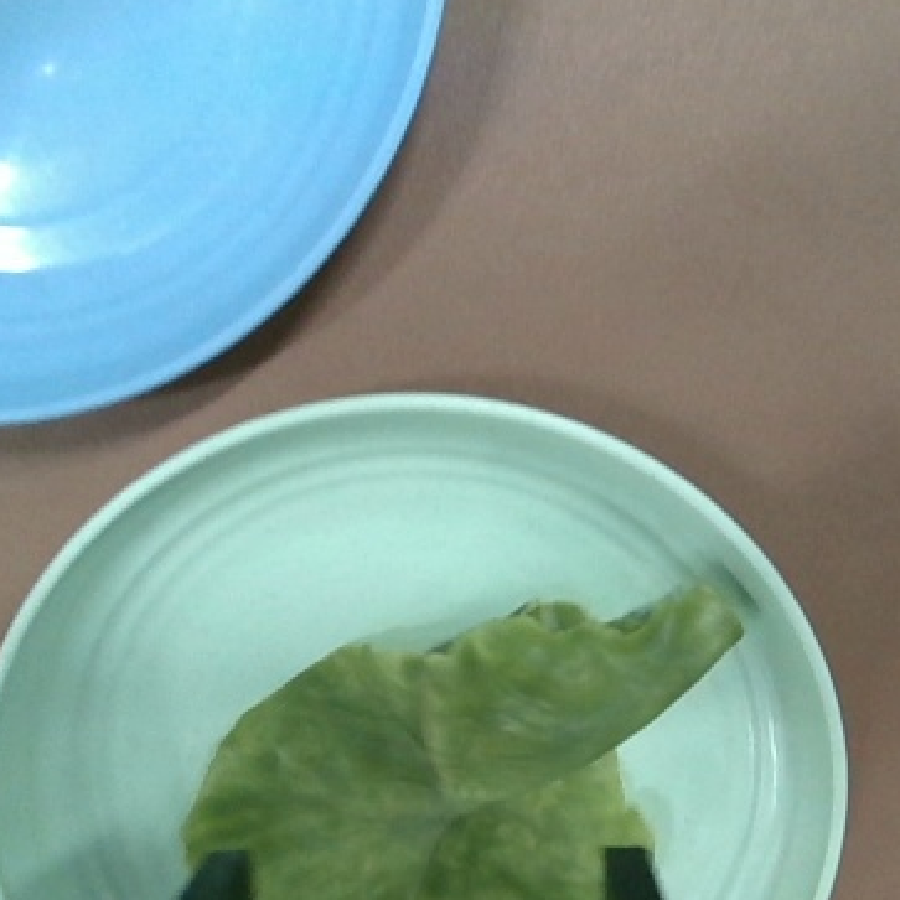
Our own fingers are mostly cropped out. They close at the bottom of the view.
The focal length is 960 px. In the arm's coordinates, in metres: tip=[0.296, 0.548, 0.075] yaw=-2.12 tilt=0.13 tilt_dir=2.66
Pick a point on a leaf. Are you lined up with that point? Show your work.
Leaf: at (422, 804)
Going straight down, the gripper lands at: (438, 760)
Error right in the image ~ -0.004 m
Error up in the image ~ -0.013 m
Image right, in the arm's axes = (cos(yaw), sin(yaw)) = (cos(-2.12), sin(-2.12)) = (-0.522, -0.853)
Image up, in the arm's axes = (-sin(yaw), cos(yaw)) = (0.853, -0.522)
Move = error right * image right + error up * image up = -0.004 * (-0.522, -0.853) + (-0.013) * (0.853, -0.522) = (-0.009, 0.010) m
Goal = tip + move = (0.296, 0.548) + (-0.009, 0.010) = (0.287, 0.558) m
Distance to move = sqrt((-0.009)**2 + 0.010**2) = 0.013 m
Lined up (within 0.02 m)? 0.013 < 0.02, so yes
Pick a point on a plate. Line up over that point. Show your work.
Plate: at (395, 519)
Going straight down, the gripper lands at: (438, 760)
Error right in the image ~ -0.009 m
Error up in the image ~ 0.049 m
Image right, in the arm's axes = (cos(yaw), sin(yaw)) = (cos(-2.12), sin(-2.12)) = (-0.522, -0.853)
Image up, in the arm's axes = (-sin(yaw), cos(yaw)) = (0.853, -0.522)
Move = error right * image right + error up * image up = -0.009 * (-0.522, -0.853) + 0.049 * (0.853, -0.522) = (0.046, -0.018) m
Goal = tip + move = (0.296, 0.548) + (0.046, -0.018) = (0.342, 0.530) m
Distance to move = sqrt(0.046**2 + (-0.018)**2) = 0.049 m
Lined up to begin with (within 0.02 m)? 0.049 >= 0.02, so no
